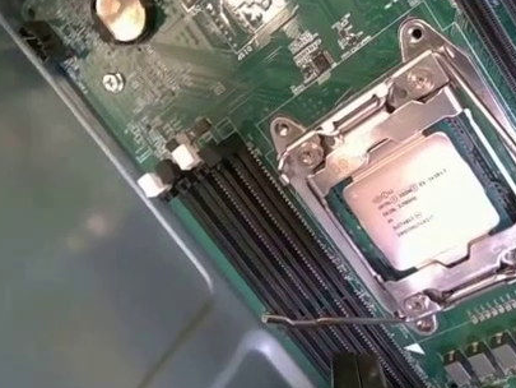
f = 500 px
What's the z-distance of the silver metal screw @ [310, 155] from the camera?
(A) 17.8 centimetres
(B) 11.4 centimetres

A

